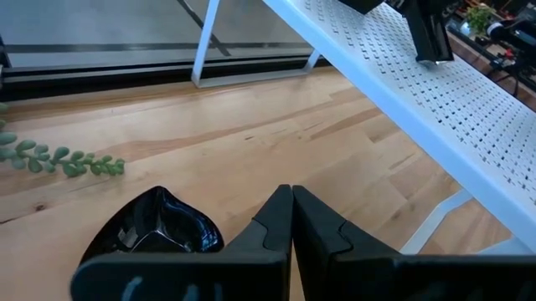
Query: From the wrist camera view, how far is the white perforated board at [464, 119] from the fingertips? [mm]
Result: 151
